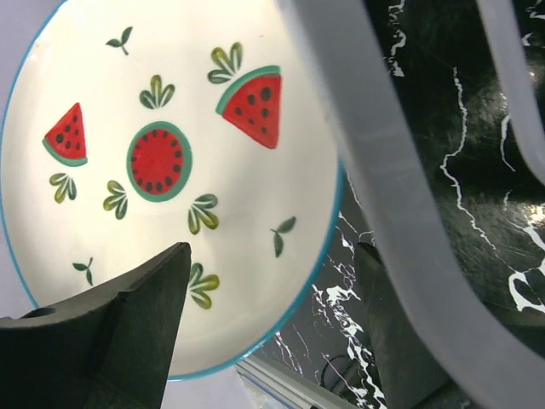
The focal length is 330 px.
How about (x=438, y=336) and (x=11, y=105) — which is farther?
(x=11, y=105)

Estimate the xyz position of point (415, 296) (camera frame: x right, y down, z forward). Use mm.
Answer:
(37, 23, 87)

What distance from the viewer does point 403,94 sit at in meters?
0.145

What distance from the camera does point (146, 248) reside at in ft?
0.574

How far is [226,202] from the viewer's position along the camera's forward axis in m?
0.155

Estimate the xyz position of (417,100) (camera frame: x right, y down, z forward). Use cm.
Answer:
(6.1, -4.6, 14.2)

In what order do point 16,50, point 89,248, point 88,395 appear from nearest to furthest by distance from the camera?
point 88,395
point 89,248
point 16,50

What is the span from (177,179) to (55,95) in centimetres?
9.4

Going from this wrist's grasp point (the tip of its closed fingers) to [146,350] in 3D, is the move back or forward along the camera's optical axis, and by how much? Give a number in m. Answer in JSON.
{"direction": "back", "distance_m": 0.050}

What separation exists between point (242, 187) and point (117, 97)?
0.295ft

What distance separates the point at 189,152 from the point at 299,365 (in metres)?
0.308

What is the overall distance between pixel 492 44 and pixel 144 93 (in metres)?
0.155

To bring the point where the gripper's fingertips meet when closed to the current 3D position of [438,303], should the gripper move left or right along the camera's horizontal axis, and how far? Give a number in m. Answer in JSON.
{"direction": "right", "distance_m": 0.041}

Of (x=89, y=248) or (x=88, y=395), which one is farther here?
(x=89, y=248)

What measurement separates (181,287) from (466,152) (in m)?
0.130

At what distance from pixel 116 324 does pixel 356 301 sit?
19.4 cm

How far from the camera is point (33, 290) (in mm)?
187

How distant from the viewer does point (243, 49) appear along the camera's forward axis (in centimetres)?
14.8

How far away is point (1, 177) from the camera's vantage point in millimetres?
190

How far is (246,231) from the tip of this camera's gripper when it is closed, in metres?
0.015

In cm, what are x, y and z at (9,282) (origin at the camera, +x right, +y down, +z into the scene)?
(-31.6, 8.8, 39.2)

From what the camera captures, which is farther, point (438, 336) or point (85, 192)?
point (85, 192)

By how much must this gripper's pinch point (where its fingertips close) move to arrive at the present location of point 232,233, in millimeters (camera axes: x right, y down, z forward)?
(-18, -8, 5)

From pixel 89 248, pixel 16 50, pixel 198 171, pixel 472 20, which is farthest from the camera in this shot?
pixel 16 50

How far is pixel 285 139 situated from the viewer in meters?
0.142

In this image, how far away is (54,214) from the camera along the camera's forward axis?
0.625 feet

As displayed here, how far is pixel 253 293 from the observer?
0.483 ft
